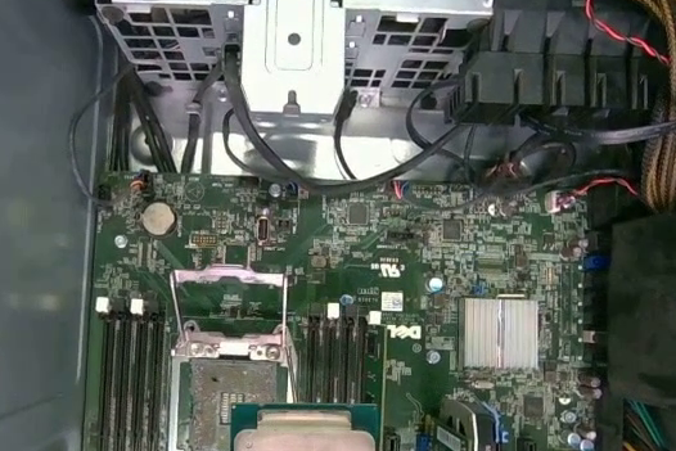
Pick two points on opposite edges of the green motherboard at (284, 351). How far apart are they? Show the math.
Real size ≈ 30.0 cm
Edge pixels: (89, 348), (581, 356)
Apparent size = sqrt((581 - 89)^2 + (356 - 348)^2) = 492 px
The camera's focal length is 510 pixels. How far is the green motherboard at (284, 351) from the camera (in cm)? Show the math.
Depth = focal length * real size / apparent size = 510 * 30.0 / 492 = 31.1 cm
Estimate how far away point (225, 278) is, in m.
0.314
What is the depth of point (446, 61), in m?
0.289
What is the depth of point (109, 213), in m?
0.318
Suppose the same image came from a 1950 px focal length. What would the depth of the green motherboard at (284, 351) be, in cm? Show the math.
Depth = focal length * real size / apparent size = 1950 * 30.0 / 492 = 118.9 cm
